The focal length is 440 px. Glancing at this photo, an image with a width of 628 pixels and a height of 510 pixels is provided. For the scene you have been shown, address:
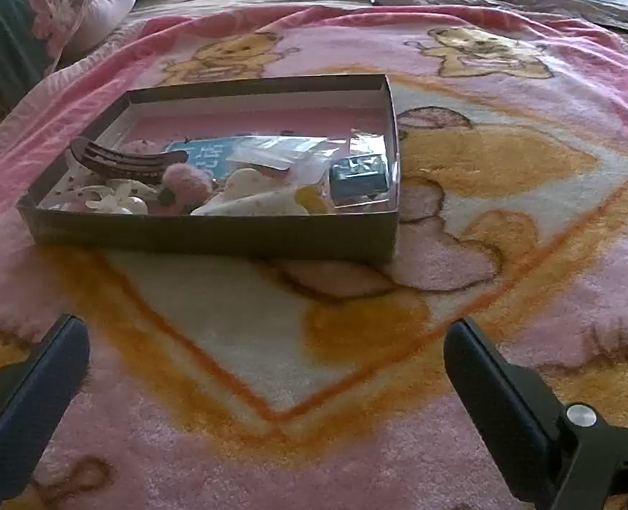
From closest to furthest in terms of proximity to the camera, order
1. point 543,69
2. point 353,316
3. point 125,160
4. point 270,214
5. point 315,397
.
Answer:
point 315,397 → point 353,316 → point 270,214 → point 125,160 → point 543,69

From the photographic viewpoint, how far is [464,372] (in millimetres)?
104

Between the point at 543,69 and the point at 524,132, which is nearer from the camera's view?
the point at 524,132

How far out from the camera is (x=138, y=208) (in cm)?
31.4

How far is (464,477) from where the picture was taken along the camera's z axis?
0.578 ft

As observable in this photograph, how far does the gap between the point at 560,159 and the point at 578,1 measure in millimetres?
642

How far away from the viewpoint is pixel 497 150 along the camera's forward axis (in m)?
0.367

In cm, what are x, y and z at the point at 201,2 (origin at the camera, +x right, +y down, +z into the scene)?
(-27.4, -63.5, 95.4)

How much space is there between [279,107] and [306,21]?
327 millimetres

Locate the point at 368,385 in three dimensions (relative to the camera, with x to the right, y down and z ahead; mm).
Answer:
(29, 67, 219)

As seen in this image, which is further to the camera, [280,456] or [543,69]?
[543,69]

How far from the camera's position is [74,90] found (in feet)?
1.828

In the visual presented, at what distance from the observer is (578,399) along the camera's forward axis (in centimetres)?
19.3

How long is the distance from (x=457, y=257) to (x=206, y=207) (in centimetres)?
17.4

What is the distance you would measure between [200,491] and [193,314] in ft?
0.378

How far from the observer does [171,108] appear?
0.460m

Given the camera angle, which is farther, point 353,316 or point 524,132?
point 524,132

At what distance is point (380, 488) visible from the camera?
17.7cm

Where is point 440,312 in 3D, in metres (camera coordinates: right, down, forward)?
(0.075, 0.035, 0.252)

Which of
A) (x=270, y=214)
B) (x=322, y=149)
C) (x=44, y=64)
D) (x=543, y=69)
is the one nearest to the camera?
(x=270, y=214)

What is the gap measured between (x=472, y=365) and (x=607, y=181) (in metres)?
0.322

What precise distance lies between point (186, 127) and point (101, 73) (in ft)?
0.940

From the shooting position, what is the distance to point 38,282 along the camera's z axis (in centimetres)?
28.7
